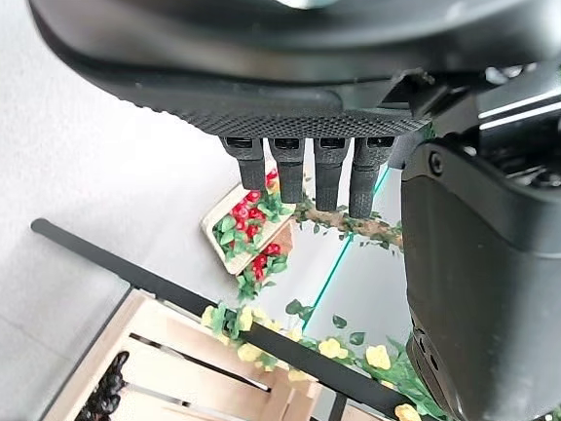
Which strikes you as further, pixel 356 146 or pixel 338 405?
pixel 338 405

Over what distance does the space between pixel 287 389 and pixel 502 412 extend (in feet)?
2.14

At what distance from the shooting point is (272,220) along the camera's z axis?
132.8cm

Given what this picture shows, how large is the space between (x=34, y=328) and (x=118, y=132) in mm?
487

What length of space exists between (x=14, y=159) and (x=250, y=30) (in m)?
0.74

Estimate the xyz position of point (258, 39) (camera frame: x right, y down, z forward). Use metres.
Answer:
(-0.003, -0.027, 0.050)

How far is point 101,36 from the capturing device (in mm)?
55

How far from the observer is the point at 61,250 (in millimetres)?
710

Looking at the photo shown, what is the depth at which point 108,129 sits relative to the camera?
28.78 inches

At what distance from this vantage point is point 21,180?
2.041 feet

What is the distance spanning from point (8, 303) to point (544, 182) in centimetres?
87.6

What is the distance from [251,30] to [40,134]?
75.1 centimetres

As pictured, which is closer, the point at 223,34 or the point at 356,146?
the point at 223,34

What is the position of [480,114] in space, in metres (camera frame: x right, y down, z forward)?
(0.038, -0.018, 0.055)

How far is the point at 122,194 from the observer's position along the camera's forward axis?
0.80 meters

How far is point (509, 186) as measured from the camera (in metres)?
0.05

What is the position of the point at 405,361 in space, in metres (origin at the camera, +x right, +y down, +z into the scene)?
(0.166, 0.200, 0.369)

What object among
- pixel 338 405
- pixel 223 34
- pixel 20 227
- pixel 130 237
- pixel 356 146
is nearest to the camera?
pixel 223 34

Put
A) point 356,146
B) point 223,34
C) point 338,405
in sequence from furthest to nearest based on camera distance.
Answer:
point 338,405 → point 356,146 → point 223,34

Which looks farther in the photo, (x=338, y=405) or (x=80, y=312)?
(x=80, y=312)

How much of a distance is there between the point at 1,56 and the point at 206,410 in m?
0.72

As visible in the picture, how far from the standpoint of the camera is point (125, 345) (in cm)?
49.7

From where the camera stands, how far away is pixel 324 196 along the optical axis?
0.17 meters
